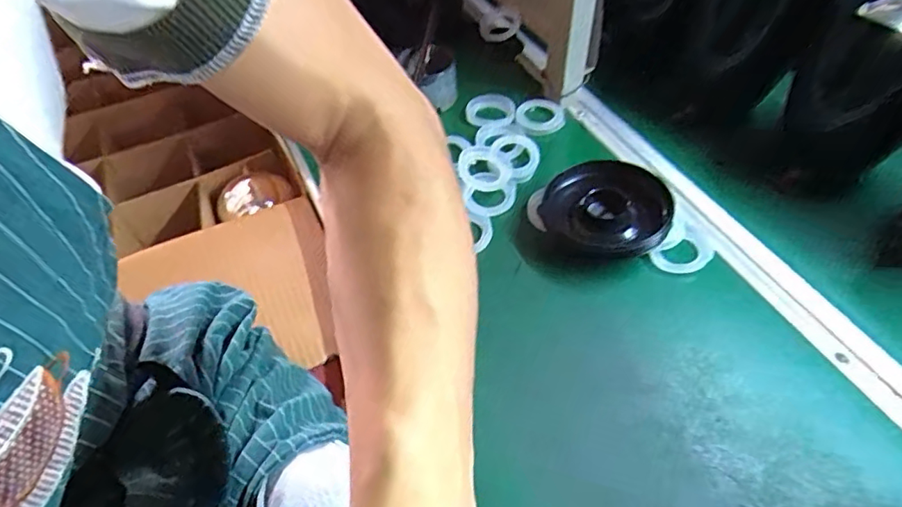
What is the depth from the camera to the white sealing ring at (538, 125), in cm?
66.7
